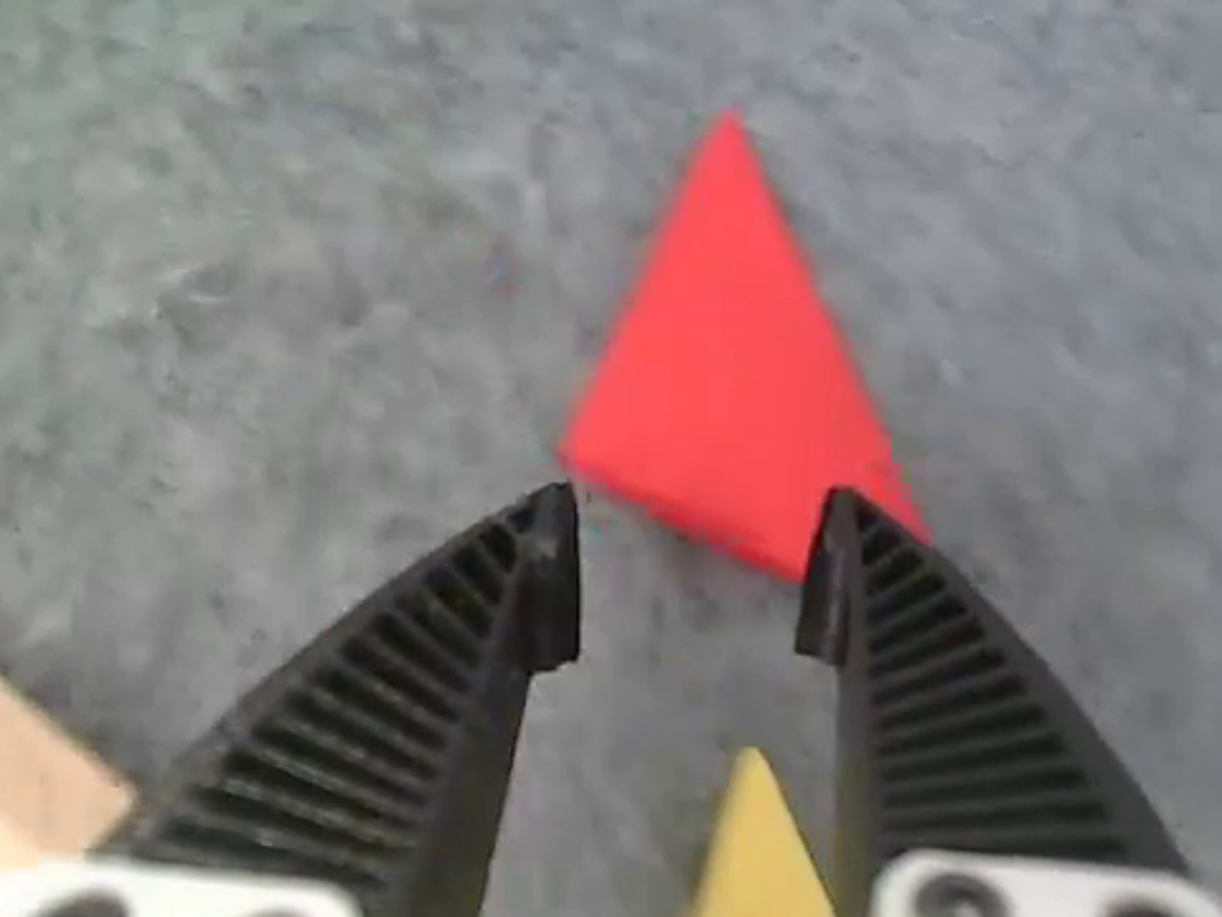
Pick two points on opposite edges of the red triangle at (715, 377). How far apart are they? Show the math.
Real size: about 5.2 cm
Endpoints: (562, 449), (834, 323)
Apparent size = sqrt((834 - 562)^2 + (449 - 323)^2) = 300 px
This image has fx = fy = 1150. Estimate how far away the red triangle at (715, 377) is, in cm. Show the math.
Depth = focal length * real size / apparent size = 1150 * 5.2 / 300 = 19.9 cm
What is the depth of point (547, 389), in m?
0.18
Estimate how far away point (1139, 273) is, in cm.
21.5
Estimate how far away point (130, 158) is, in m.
0.19
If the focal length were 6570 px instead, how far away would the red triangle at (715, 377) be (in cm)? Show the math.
Depth = focal length * real size / apparent size = 6570 * 5.2 / 300 = 113.9 cm
